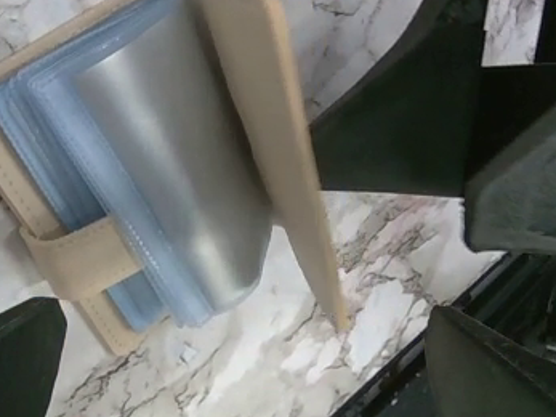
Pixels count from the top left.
Q: Need depth of the card holder seen at 87,260 from the camera. Report lengths in mm.
A: 182 mm from the camera.
Q: Align with the card holder seen at 87,260: left or right?
A: Left, I think.
